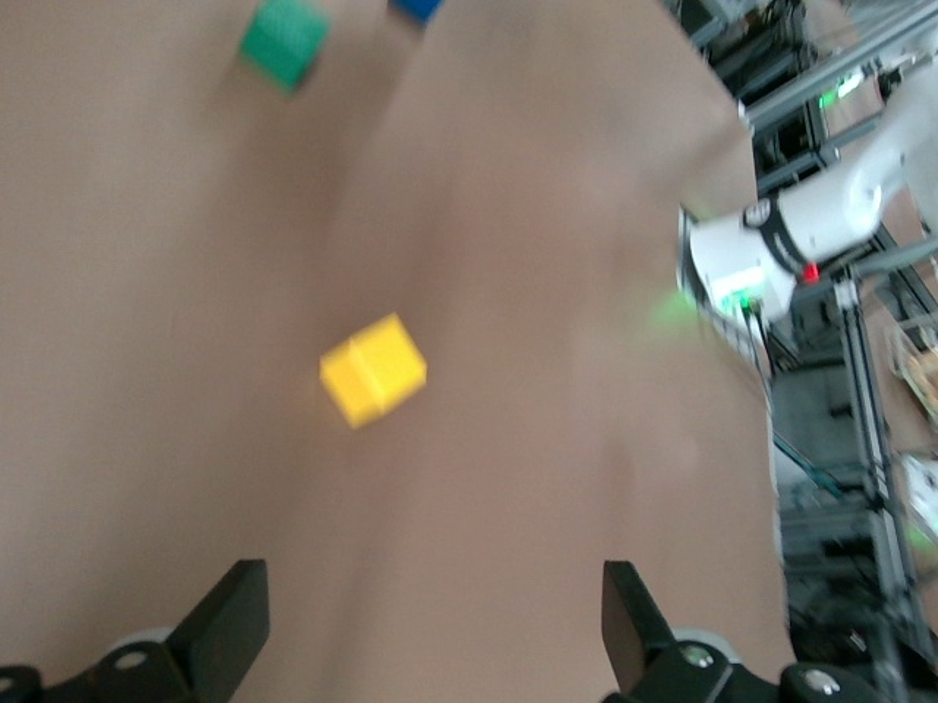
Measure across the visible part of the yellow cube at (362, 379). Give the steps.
True span ≈ 7.6 cm
Edge pixels: (332, 399), (415, 344)
Apparent span = √((415 - 332)² + (399 - 344)²) = 100 px
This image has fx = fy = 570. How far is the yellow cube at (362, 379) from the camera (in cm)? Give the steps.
Depth = focal length · true span / apparent span = 570 · 7.6 / 100 = 43.3 cm
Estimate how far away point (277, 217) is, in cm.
44.5
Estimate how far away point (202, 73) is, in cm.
44.2
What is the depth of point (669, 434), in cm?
70.8
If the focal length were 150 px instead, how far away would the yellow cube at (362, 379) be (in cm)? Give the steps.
Depth = focal length · true span / apparent span = 150 · 7.6 / 100 = 11.4 cm
